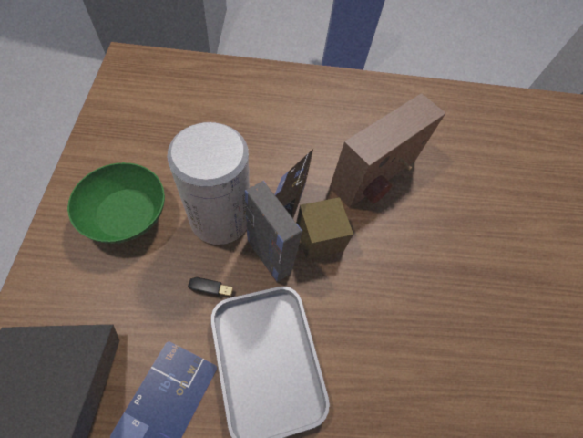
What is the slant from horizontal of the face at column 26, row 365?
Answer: 24 degrees
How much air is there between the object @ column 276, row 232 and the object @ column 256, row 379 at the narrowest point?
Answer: 0.9 cm
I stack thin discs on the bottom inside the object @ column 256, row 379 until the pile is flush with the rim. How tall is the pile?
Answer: 1.2 cm
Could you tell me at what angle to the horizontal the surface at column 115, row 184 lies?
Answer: 48 degrees
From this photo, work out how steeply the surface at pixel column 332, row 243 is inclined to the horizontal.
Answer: 89 degrees
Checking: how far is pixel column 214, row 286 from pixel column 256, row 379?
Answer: 9.4 cm
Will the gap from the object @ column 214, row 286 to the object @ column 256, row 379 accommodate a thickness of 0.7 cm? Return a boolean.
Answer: false
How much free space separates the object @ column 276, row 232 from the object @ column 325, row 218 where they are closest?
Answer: 2.2 cm
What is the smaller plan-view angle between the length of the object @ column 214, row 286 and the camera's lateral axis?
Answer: 11 degrees
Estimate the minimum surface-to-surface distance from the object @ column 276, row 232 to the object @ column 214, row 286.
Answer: 4.1 cm
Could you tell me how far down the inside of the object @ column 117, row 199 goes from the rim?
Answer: 2.6 cm
